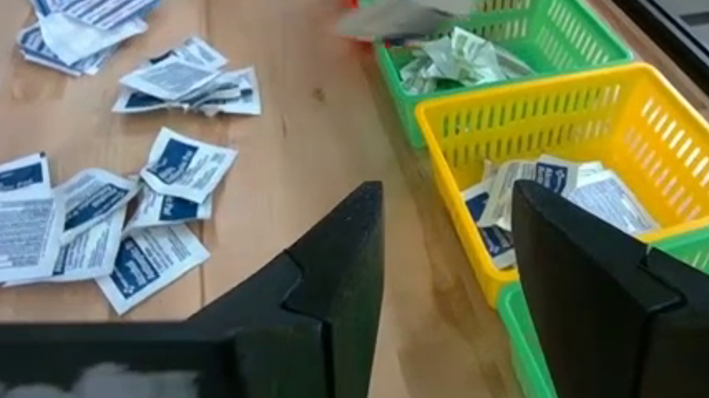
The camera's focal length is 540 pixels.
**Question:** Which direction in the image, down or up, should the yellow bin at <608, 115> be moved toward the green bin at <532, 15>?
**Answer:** Up.

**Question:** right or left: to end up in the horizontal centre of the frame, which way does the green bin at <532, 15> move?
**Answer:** Left.

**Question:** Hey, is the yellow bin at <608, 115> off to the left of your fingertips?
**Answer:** No.

